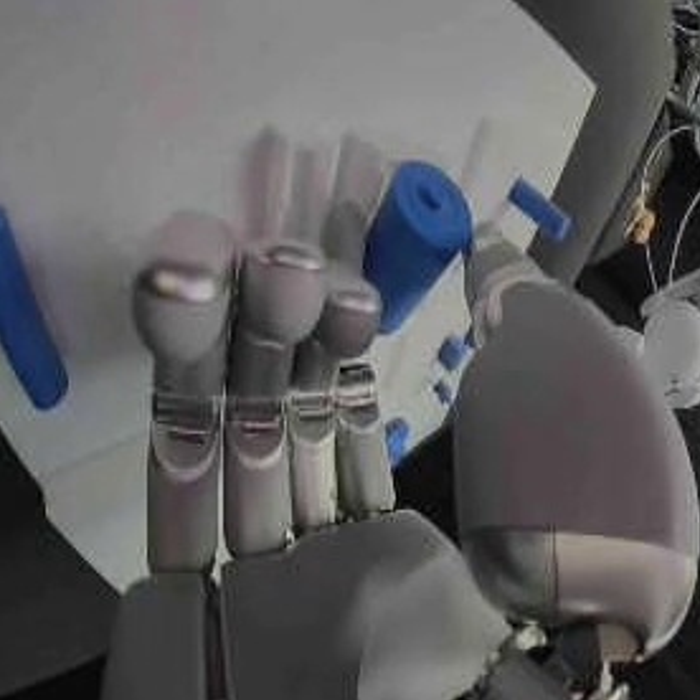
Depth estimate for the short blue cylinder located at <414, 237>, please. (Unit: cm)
11.5 cm
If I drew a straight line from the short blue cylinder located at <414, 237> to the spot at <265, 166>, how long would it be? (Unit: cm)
5.5 cm
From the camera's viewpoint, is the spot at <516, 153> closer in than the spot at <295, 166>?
No
